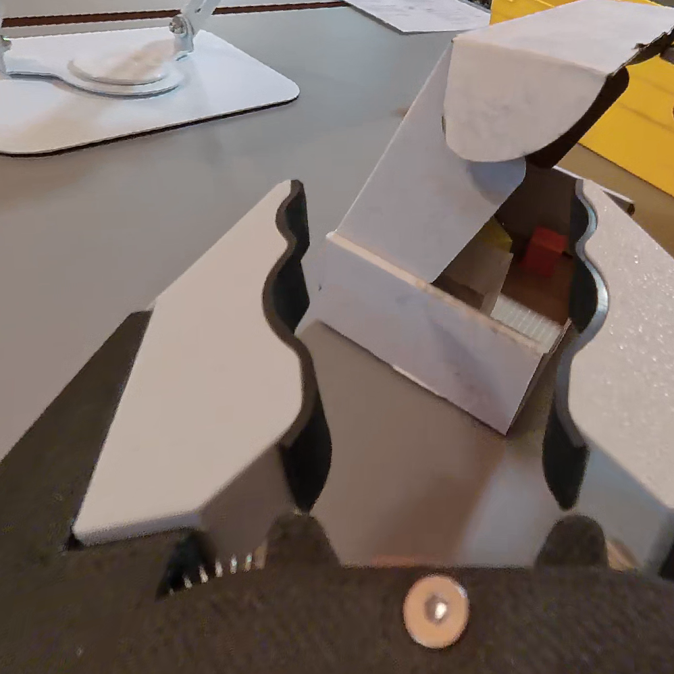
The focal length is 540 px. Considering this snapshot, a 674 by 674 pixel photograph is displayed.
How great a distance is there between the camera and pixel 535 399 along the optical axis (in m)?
0.250

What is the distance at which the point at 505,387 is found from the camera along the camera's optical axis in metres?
0.219

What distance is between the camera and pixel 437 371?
236mm

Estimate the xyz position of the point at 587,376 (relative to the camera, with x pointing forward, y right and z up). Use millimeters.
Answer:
(76, 37, -6)

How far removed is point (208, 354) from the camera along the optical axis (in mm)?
90

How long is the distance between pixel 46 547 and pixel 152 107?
384 millimetres

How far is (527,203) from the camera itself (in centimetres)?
31.4

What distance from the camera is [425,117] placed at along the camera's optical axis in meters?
0.181

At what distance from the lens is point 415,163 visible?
194 mm

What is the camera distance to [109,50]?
0.440 m

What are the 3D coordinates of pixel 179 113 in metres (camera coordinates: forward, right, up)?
(0.393, -0.108, 0.162)

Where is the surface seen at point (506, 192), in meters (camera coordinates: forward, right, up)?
(0.179, 0.060, 0.051)

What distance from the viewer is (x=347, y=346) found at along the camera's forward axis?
0.263 meters
